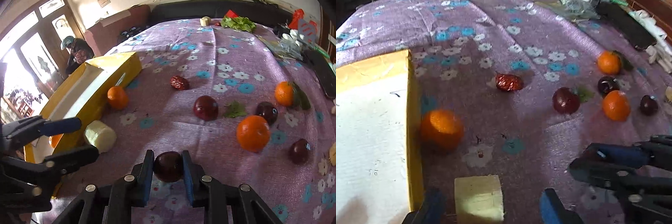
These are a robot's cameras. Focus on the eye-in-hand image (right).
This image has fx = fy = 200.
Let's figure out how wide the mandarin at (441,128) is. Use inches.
1.4 in
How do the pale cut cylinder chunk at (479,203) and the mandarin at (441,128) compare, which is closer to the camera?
the pale cut cylinder chunk
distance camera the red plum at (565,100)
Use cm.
19.3 cm
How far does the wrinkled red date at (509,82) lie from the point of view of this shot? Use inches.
8.3 in
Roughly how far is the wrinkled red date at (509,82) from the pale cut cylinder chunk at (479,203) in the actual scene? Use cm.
13.8 cm
